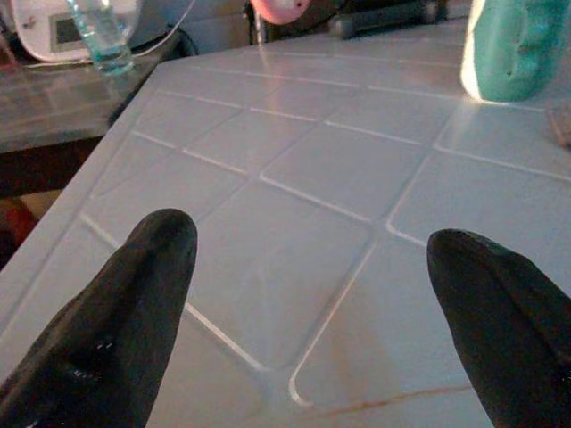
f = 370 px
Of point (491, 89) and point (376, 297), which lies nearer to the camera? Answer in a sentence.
It's point (376, 297).
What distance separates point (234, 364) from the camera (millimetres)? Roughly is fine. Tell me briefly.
147 millimetres.
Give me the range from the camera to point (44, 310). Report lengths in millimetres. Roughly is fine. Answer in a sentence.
Its depth is about 186 millimetres.
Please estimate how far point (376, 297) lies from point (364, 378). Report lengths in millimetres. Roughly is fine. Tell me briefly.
About 40 millimetres.
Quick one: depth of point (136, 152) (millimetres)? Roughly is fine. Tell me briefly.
About 346 millimetres.
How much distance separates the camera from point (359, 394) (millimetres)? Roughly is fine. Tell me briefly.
Approximately 131 millimetres.
